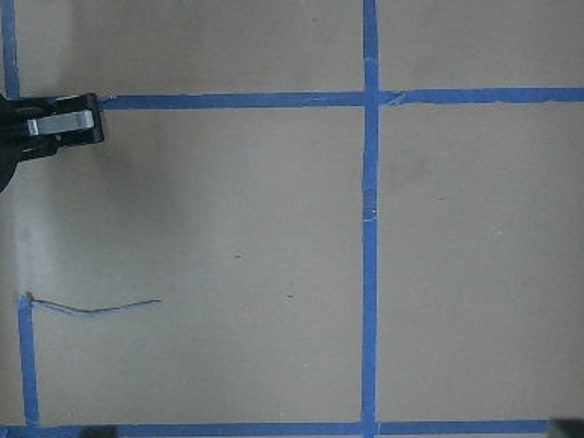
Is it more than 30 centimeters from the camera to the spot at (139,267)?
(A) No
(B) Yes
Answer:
B
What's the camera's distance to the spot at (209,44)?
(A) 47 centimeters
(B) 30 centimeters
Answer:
A
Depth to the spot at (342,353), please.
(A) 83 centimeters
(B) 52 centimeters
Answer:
B
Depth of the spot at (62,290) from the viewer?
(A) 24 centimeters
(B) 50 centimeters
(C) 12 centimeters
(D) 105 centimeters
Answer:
B
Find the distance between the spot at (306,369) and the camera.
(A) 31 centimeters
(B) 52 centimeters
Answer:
B
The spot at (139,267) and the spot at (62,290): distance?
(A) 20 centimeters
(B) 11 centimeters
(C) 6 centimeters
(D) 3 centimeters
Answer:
C
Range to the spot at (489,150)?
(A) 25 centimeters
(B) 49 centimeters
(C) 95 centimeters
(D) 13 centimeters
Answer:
B
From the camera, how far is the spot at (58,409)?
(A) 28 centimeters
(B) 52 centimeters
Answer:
B
